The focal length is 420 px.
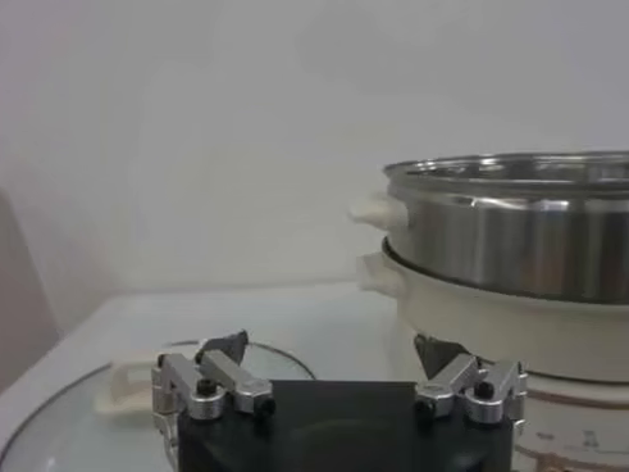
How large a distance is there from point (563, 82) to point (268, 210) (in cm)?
51.0

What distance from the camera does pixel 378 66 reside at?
64.5 cm

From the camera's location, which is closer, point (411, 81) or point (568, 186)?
point (568, 186)

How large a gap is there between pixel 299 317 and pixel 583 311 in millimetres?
409

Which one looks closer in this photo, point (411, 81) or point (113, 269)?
point (411, 81)

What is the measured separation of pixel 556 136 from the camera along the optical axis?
67.6cm

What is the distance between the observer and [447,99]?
0.661 metres

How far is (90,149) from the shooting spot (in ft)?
2.191

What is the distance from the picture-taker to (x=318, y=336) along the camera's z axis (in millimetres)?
555

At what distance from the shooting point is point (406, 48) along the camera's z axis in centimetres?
63.8

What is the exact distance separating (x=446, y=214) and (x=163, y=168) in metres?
0.517

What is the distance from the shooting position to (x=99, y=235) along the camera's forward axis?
0.709 m

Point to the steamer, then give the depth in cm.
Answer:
(571, 226), 25.3 cm

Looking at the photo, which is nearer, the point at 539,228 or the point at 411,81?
the point at 539,228

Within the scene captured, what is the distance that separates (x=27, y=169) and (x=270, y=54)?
1.413ft

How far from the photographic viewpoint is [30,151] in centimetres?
66.6

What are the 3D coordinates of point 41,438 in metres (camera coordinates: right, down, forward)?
(-0.264, 0.195, 0.404)

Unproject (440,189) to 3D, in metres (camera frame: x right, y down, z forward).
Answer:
(0.090, -0.033, 0.300)
